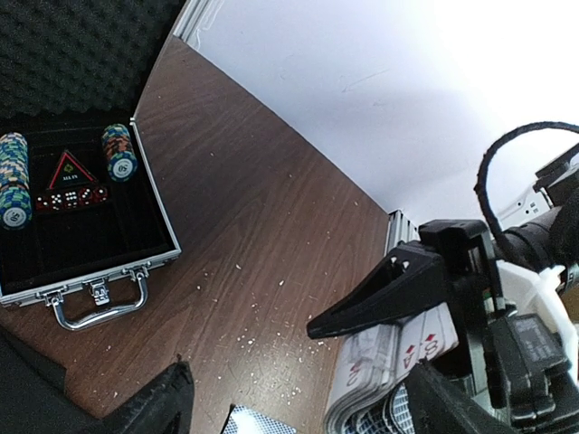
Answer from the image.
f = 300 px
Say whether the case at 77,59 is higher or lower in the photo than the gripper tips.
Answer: In the photo, the case at 77,59 appears higher than the gripper tips.
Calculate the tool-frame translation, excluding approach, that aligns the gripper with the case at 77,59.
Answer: Go 24 cm to the left and 15 cm up.
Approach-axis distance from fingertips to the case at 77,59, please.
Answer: It's 22 cm.
